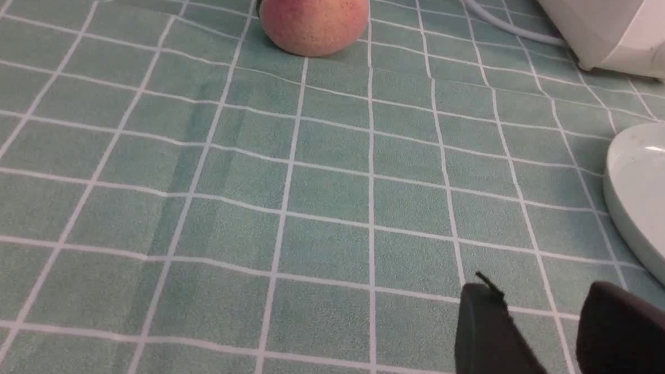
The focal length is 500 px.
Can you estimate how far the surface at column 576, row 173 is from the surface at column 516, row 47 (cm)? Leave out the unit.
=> 15.7
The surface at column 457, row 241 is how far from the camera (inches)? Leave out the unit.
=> 10.6
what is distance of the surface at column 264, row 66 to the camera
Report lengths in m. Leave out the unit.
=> 0.339
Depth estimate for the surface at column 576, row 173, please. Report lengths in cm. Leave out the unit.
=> 33.7
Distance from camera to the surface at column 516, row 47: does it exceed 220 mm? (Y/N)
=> Y.
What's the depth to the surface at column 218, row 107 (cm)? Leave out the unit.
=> 29.8
